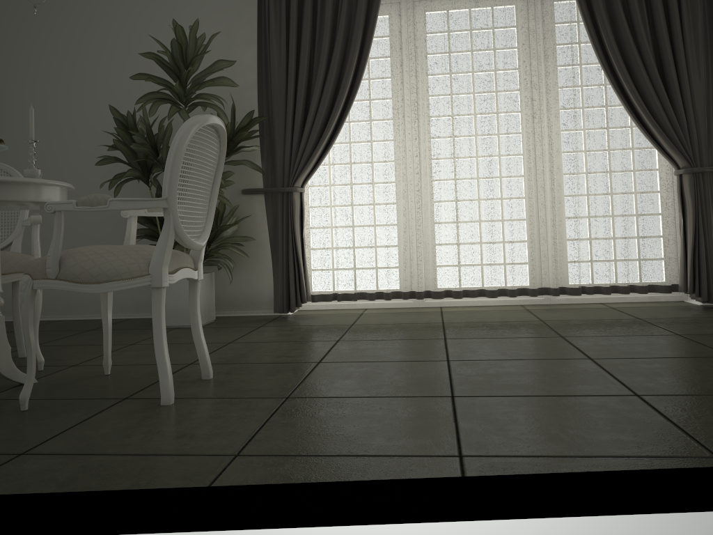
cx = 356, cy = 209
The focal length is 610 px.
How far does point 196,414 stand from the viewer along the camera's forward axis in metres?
2.04

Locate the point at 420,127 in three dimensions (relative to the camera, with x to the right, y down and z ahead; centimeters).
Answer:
(48, -61, 457)

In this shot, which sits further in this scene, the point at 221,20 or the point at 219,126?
the point at 221,20

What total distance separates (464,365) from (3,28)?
4718mm

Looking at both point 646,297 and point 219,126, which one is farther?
point 646,297

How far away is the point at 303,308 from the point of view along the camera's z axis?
4934 millimetres

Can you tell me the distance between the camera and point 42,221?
16.3 ft

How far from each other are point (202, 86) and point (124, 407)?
7.78ft

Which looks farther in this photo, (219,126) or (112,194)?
(112,194)

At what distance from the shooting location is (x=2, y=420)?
2049 millimetres

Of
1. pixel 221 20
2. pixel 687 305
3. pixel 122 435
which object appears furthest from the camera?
pixel 221 20

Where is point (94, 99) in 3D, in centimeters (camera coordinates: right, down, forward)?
(-212, -89, 497)

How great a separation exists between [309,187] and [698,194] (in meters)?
2.69

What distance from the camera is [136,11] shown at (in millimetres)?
4959

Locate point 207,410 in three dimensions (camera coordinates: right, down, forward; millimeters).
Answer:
(-504, 679, 2074)

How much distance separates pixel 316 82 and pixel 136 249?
8.05 feet

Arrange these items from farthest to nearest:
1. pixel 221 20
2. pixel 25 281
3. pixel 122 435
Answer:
pixel 221 20
pixel 25 281
pixel 122 435

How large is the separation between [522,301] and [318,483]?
3.36 meters

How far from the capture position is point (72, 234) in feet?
16.2

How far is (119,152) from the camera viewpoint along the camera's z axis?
16.2ft

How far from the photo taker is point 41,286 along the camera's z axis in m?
2.17

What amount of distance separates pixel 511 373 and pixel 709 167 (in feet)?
8.42

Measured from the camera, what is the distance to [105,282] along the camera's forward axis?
7.10ft
